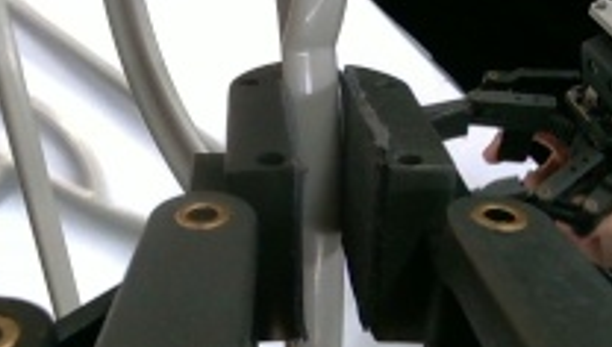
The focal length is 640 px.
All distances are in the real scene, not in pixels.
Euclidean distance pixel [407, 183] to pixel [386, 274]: 1.3 cm
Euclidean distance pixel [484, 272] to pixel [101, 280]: 34.1 cm
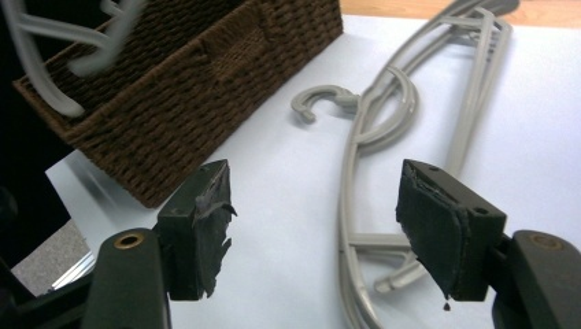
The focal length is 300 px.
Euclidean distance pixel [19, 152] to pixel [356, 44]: 104.2 cm
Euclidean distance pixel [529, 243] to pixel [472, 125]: 24.7 cm
